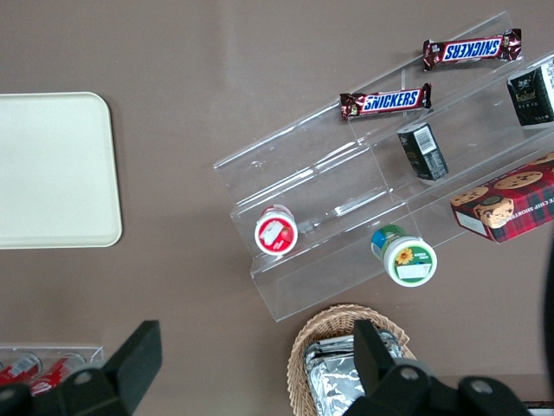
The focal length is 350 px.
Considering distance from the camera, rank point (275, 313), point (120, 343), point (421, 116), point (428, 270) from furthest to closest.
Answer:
point (120, 343) → point (421, 116) → point (275, 313) → point (428, 270)

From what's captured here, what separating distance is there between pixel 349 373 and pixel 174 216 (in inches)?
15.03

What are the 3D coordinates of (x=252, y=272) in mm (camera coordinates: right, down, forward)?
(-44, 98, 500)

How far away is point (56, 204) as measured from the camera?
0.586 meters

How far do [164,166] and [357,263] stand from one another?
35.0cm

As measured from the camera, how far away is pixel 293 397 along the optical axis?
23.10 inches

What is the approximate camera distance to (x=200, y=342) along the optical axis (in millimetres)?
626

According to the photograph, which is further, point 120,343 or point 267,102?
point 120,343

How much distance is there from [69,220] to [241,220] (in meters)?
0.295

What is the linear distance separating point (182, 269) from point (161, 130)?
0.788 feet

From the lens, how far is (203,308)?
2.016 ft

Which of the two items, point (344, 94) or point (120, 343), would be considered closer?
point (344, 94)

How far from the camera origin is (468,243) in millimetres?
587

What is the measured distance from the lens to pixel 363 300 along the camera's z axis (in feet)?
2.009

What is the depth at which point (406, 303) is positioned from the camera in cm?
61.1

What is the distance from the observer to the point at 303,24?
1.741ft

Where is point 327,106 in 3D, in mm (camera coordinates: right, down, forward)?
(72, -159, 549)

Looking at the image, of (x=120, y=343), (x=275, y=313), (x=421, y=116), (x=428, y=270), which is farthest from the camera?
(x=120, y=343)

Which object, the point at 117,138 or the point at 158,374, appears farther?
the point at 158,374

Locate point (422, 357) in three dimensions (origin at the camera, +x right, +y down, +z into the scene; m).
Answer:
(0.256, 0.277, 0.629)

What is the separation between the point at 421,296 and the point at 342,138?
1.025 ft

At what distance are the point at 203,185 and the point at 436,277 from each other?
431 mm

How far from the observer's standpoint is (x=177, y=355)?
0.632 m
